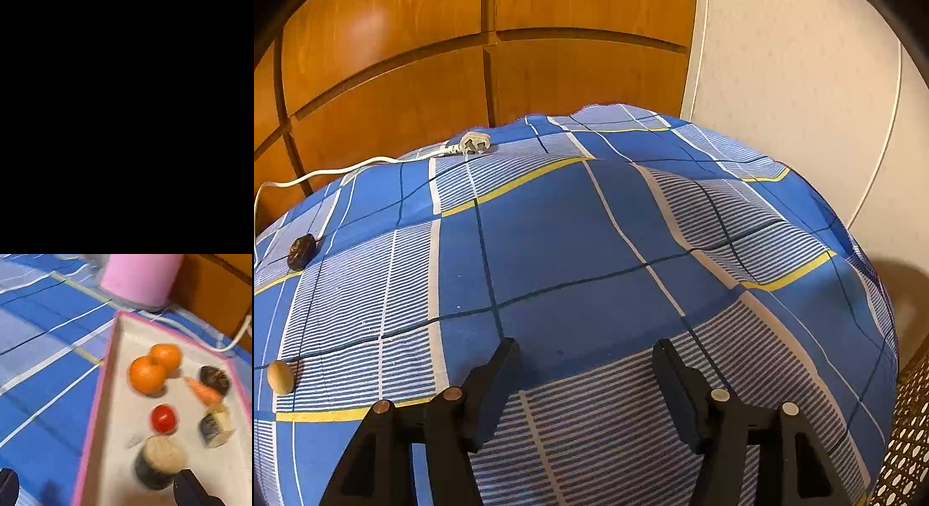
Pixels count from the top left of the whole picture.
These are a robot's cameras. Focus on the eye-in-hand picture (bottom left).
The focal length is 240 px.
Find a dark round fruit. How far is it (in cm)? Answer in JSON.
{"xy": [214, 377], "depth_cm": 28.5}
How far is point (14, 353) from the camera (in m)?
0.237
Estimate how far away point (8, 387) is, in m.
0.202
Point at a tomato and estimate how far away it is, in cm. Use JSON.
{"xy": [163, 418], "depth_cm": 20.3}
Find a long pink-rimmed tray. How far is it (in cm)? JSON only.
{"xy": [226, 484], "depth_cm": 20.0}
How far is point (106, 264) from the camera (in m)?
0.369
